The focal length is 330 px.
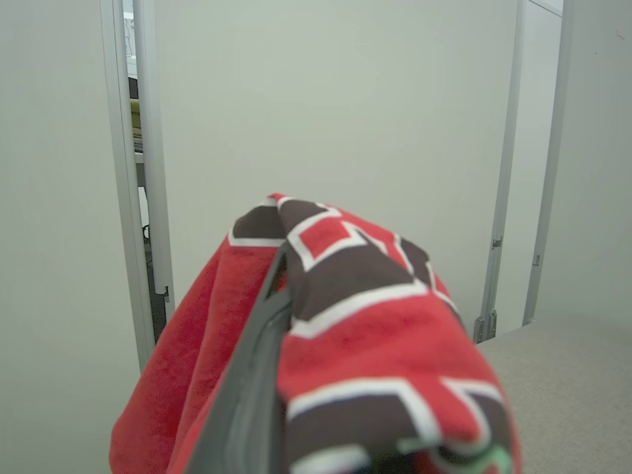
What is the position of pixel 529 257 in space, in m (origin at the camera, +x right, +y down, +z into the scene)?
(0.670, 0.063, 1.016)

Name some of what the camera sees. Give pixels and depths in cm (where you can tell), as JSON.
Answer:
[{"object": "red jersey", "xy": [360, 315]}, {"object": "seat", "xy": [609, 381], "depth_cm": 55.5}]

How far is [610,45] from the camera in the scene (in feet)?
2.359

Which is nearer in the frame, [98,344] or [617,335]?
[98,344]

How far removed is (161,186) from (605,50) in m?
1.035

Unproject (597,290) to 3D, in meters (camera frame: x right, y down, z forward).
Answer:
(0.741, 0.142, 0.843)

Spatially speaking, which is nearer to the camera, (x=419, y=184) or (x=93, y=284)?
(x=93, y=284)

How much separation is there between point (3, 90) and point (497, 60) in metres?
1.066

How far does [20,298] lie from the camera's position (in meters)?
0.497

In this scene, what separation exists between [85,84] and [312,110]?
1.308ft

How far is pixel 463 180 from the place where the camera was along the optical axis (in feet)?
2.995

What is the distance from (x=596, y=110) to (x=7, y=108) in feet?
3.941

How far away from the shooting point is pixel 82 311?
1.802 feet

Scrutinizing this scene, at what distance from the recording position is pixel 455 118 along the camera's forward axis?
0.838m

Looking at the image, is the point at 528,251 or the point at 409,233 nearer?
the point at 409,233

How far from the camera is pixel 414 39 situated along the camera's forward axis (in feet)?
2.358

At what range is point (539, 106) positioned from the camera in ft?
3.000

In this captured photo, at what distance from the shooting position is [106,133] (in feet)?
1.674
